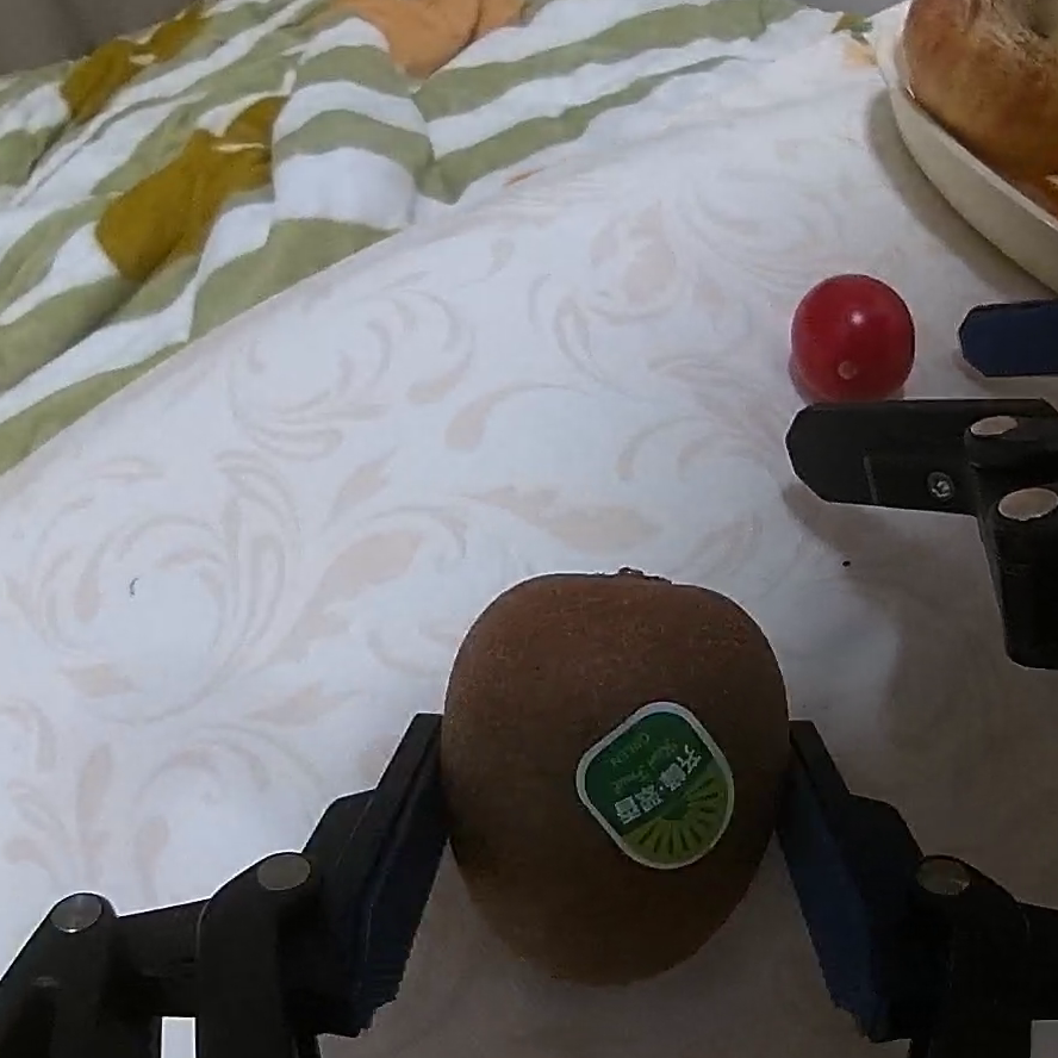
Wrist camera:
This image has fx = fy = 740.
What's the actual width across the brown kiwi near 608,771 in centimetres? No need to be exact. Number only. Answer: 5
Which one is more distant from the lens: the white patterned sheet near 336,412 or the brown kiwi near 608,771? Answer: white patterned sheet
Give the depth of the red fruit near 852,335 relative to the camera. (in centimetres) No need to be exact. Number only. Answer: 15
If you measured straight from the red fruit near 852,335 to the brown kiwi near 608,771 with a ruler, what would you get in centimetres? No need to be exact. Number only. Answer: 11
